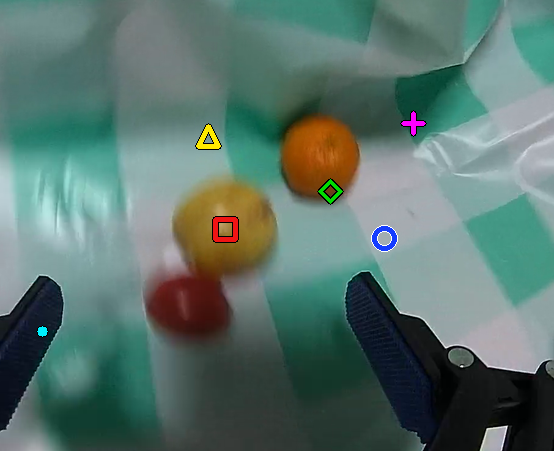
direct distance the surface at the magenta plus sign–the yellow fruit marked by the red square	13.1cm
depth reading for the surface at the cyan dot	8.6cm
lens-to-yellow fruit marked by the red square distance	14.1cm
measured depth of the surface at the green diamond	17.6cm
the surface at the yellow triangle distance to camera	18.4cm
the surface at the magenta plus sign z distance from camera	20.3cm
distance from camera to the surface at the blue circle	17.4cm
